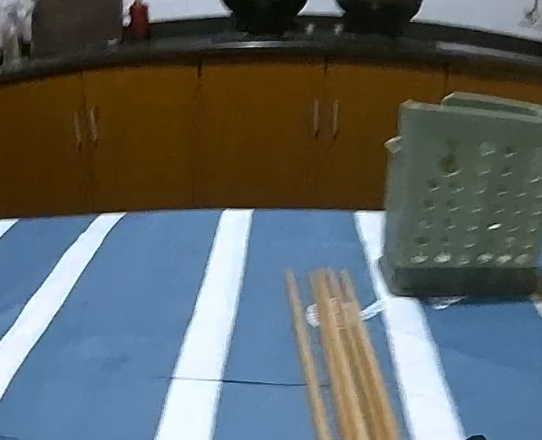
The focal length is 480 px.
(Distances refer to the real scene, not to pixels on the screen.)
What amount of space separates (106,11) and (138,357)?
6.345 ft

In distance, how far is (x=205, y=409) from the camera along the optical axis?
24.6 cm

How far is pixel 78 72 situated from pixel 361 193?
101.0 cm

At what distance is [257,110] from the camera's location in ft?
4.893

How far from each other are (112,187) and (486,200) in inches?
56.91

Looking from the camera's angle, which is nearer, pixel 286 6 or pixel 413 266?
pixel 413 266

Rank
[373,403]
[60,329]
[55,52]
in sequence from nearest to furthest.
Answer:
[373,403], [60,329], [55,52]

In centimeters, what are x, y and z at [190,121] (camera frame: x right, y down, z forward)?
(-24.9, -31.7, 150.6)

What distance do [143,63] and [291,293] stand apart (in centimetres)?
127.9

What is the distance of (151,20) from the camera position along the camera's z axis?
1.901 meters

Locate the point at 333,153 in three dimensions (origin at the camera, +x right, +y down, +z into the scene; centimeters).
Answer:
(20.0, -21.5, 153.9)

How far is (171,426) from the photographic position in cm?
23.3

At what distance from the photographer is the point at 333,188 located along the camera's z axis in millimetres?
1587

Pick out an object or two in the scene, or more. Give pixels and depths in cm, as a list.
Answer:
- dark counter (254,48): 142.1 cm
- pale green perforated utensil holder (478,205): 32.9 cm

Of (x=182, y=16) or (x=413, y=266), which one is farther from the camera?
(x=182, y=16)

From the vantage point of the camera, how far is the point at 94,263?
0.397m

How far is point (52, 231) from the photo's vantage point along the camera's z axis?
1.517 ft

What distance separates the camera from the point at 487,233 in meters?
0.338
